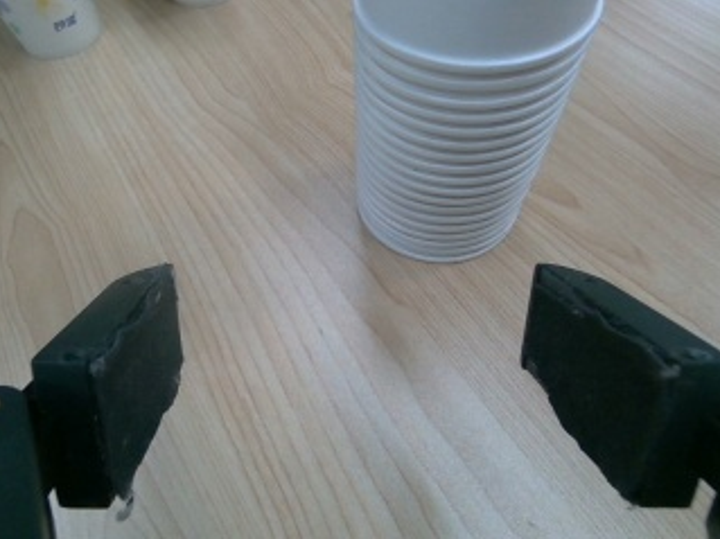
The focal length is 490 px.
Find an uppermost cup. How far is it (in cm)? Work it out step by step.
Pixel: (448, 34)
Edge pixels: (369, 34), (590, 34)
Span in the image = 590 - 369 = 221 px
Actual span ~ 6.0 cm
Distance = focal length * actual span / span in the image = 490 * 6.0 / 221 = 13.3 cm
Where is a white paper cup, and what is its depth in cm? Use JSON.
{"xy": [53, 25], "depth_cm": 29.7}
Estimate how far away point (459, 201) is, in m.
0.177
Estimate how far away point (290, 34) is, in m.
0.307
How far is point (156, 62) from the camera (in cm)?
30.4
